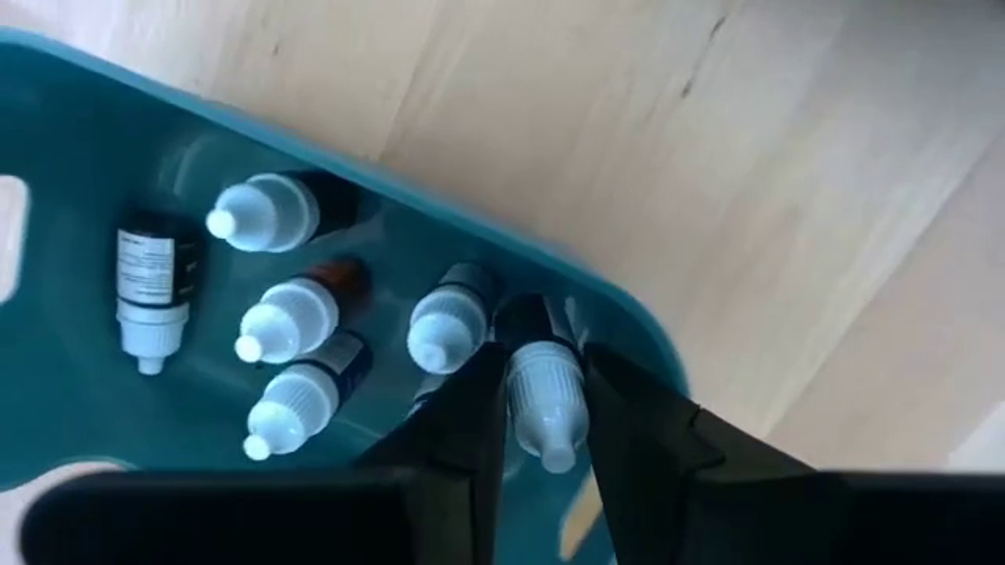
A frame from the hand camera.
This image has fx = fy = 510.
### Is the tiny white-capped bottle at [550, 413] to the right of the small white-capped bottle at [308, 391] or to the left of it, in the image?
right

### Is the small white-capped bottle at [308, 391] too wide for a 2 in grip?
Nope.

